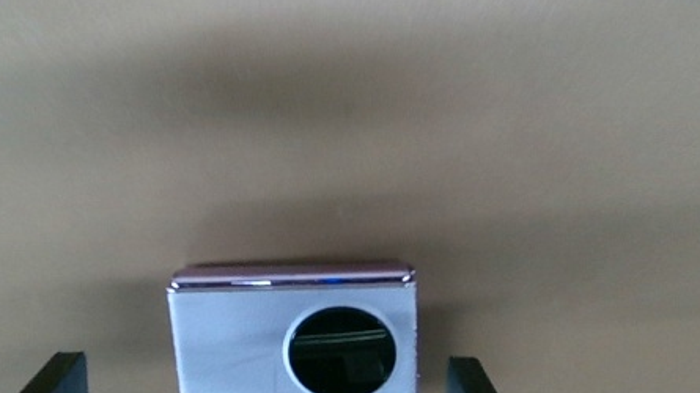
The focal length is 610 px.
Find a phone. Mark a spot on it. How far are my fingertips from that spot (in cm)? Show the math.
Where the fingertips would meet: pixel (268, 369), depth ≈ 16.4 cm
Phone: pixel (296, 352), depth ≈ 17.6 cm
Ahead = object depth − fingertip depth = 17.6 − 16.4 = 1.2 cm
Right of the fingertips ≈ 0.7 cm
Down from the fingertips ≈ 0.0 cm
Distance = √(ahead² + right² + down²) = √(1.2² + 0.7² + 0.0²) = 1.4 cm
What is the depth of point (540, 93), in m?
0.173
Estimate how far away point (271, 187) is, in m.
0.184
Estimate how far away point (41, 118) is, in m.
0.182
